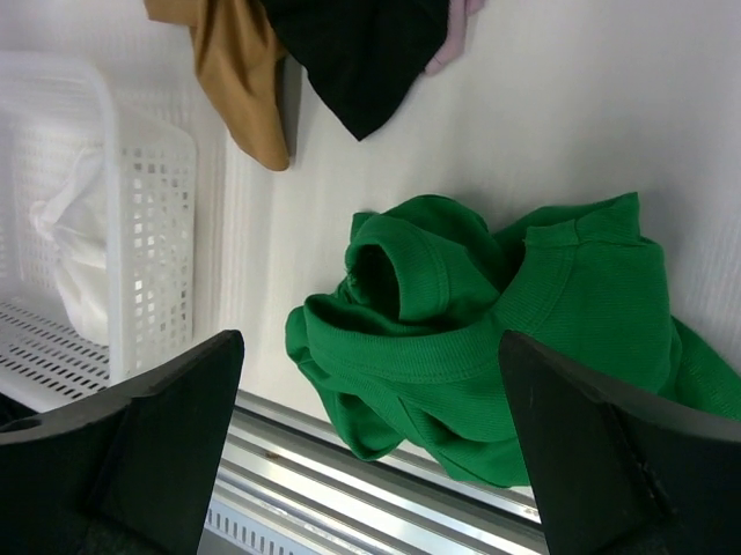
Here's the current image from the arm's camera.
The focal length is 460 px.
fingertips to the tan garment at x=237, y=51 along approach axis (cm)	23.4
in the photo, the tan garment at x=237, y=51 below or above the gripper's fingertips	above
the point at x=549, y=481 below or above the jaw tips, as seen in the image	below
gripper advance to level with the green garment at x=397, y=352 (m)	0.036
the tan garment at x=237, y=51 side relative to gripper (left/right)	left
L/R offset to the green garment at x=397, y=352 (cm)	1.3 right
